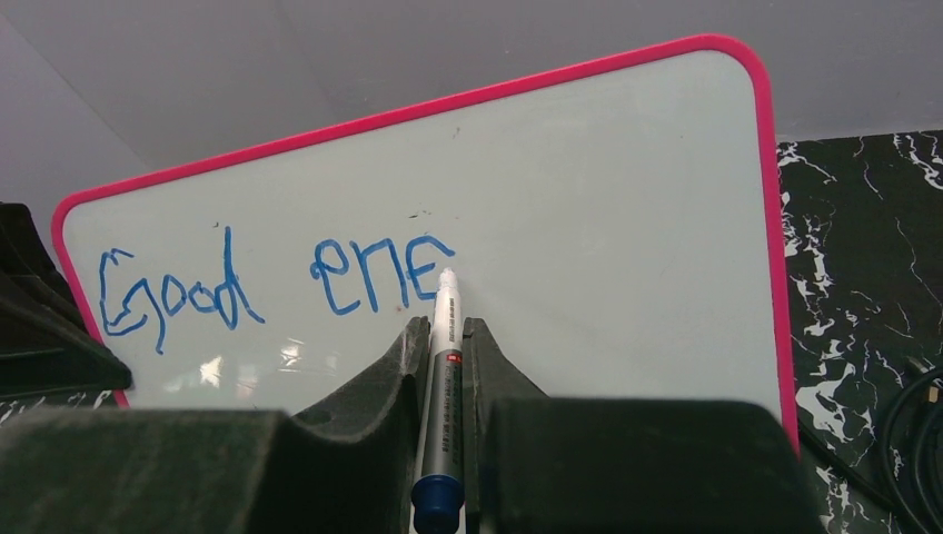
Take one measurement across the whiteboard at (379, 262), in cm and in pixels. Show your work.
Actual size: about 34.4 cm
Edges: (72, 285), (780, 234)
Apparent size = sqrt((780 - 72)^2 + (285 - 234)^2) = 710 px
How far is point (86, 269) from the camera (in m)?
0.250
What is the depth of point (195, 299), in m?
0.246
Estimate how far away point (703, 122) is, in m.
0.189
